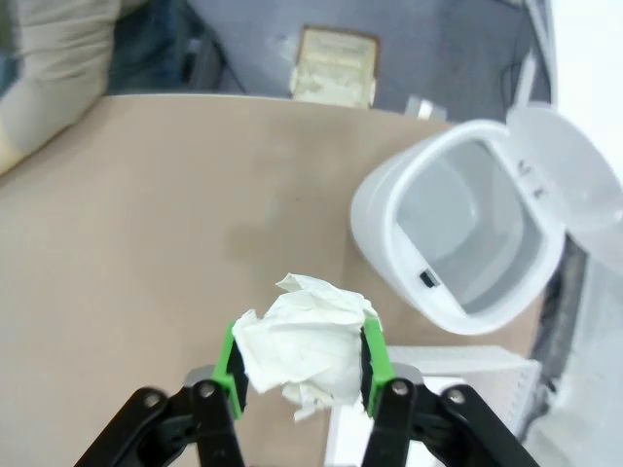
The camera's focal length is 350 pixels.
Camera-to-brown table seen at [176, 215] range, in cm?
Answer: 33.4 cm
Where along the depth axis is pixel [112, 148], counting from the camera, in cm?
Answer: 32.2 cm
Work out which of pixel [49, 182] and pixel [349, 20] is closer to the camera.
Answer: pixel [49, 182]
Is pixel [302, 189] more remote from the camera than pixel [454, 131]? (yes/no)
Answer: yes
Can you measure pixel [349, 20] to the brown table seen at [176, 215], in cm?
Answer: 118.2 cm
